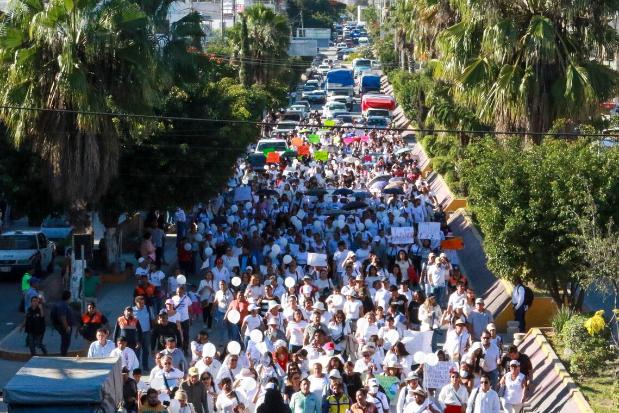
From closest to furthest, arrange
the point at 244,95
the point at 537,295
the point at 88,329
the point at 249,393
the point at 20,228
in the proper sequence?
1. the point at 249,393
2. the point at 88,329
3. the point at 537,295
4. the point at 20,228
5. the point at 244,95

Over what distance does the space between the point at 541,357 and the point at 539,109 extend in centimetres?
722

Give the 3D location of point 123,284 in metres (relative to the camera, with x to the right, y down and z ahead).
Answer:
(-4.70, 1.97, 27.80)

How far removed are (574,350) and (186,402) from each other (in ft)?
22.9

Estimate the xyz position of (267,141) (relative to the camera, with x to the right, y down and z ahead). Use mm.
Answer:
(-1985, -3046, 51431)

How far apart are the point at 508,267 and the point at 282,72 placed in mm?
53416

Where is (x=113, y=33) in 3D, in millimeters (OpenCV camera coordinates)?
(-4372, -3859, 24634)

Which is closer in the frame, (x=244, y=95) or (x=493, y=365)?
(x=493, y=365)

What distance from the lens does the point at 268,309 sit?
1914cm

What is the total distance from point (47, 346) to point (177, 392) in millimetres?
7756

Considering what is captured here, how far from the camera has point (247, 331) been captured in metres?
18.1

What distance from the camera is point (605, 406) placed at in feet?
50.5

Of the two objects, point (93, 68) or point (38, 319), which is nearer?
point (38, 319)

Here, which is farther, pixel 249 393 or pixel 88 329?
pixel 88 329

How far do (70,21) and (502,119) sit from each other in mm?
9873

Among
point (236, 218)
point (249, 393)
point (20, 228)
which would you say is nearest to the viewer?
point (249, 393)

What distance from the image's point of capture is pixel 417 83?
54.9 m

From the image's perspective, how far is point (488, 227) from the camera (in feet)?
65.2

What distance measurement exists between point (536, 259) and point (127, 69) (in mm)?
10985

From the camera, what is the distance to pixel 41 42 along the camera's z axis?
24.7m

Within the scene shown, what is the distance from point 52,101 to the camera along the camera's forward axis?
973 inches

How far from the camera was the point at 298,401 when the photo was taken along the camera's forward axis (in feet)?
45.0

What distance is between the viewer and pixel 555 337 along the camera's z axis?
19.6m
